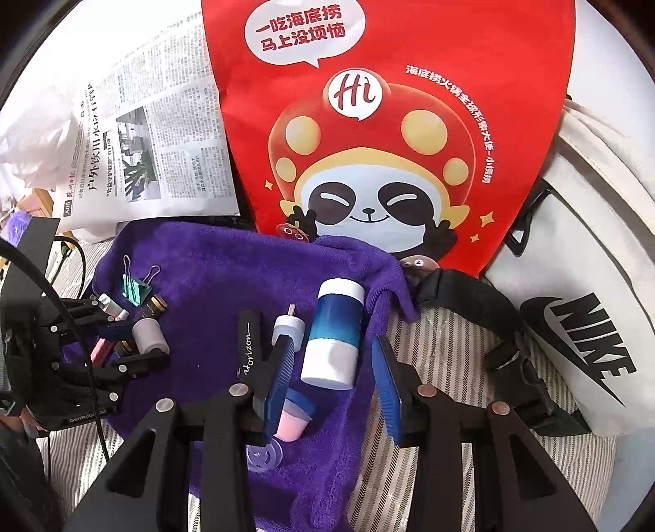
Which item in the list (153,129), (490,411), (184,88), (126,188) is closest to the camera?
(490,411)

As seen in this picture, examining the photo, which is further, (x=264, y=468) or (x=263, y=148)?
(x=263, y=148)

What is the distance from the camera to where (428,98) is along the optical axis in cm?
10.8

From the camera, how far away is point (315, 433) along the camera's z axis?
0.490 feet

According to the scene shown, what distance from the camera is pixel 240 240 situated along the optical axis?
0.220m

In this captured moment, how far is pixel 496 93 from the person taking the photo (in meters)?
0.088

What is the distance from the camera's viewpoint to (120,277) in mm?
230

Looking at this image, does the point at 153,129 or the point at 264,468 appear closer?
the point at 264,468

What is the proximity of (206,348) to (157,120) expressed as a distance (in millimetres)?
212

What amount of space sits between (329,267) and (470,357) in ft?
0.463

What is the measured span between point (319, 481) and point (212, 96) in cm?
27.5

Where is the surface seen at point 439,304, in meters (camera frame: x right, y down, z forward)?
(0.088, 0.022, 0.196)

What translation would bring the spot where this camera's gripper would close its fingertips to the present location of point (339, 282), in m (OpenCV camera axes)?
(0.004, -0.034, 0.053)

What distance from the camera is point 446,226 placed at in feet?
0.572

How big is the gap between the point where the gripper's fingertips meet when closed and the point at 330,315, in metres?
0.040

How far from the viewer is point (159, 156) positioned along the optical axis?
0.179 meters

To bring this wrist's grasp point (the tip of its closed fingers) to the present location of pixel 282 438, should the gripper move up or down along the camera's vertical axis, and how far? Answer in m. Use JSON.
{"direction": "down", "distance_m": 0.067}

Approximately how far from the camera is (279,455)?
13.3 cm

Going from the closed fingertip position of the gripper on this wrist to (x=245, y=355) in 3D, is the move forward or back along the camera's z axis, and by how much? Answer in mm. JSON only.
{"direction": "forward", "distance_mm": 44}

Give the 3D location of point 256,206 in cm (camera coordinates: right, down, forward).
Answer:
(-6.9, -6.5, 21.4)

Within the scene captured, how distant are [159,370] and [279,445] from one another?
12.6 centimetres

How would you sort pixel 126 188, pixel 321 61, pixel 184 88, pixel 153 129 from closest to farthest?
pixel 321 61 < pixel 184 88 < pixel 153 129 < pixel 126 188

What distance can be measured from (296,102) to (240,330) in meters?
0.171

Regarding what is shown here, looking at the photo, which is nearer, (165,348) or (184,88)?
(184,88)

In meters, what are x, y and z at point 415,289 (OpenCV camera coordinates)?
(0.070, 0.010, 0.206)

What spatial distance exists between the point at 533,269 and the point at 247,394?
0.206 m

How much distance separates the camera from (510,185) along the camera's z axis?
0.420 ft
